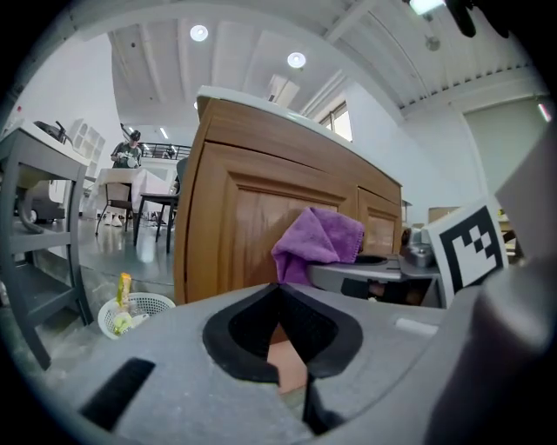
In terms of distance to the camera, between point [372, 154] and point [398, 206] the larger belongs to point [372, 154].
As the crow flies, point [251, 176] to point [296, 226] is 8.3 cm.
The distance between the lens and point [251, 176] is 15.9 cm.
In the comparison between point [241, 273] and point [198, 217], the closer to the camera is point [198, 217].
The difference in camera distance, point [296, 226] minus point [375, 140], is -199.4 cm.
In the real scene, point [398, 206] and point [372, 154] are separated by 280.5 cm, point to point.
